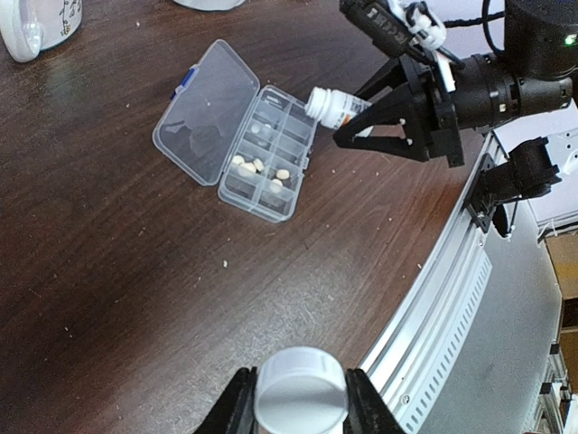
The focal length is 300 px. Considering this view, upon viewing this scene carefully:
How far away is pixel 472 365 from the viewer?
35.1 centimetres

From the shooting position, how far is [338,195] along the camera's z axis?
1.002 feet

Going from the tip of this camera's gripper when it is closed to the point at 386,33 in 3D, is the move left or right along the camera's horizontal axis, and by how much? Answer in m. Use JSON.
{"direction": "right", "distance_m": 0.055}

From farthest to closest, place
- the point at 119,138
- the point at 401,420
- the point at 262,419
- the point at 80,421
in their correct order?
the point at 401,420
the point at 119,138
the point at 80,421
the point at 262,419

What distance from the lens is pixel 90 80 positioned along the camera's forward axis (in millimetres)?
208

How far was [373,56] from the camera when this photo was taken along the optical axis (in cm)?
42.3

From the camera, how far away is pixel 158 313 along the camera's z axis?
19.8cm

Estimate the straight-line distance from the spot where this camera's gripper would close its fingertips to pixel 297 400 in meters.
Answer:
0.02

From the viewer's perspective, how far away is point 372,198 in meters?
0.33

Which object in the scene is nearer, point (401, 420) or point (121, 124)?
point (121, 124)

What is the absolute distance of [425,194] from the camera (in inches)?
15.03

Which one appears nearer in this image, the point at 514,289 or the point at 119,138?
the point at 119,138

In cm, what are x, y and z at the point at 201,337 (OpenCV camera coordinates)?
(-7.1, 8.3, 20.9)

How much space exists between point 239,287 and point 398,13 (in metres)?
0.23

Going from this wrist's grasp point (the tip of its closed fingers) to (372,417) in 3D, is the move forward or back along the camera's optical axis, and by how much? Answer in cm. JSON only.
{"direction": "back", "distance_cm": 2.9}

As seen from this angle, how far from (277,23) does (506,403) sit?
0.69 meters

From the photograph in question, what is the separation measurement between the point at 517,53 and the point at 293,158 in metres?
0.21

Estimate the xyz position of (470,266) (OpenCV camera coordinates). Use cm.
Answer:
(25.4, 5.8, 39.6)

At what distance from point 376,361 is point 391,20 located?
0.29m

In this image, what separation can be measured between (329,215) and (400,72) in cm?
14.8

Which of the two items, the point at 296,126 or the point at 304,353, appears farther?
the point at 296,126

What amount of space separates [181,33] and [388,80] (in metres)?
0.22

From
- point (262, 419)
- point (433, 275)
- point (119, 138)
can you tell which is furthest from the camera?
point (433, 275)

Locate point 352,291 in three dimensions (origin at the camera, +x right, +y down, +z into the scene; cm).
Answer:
(5.3, 6.2, 28.4)

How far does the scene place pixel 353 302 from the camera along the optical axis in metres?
0.28

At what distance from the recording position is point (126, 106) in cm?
22.2

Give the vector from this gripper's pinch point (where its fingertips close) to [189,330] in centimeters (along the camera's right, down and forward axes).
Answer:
(-8.1, 2.3, 11.3)
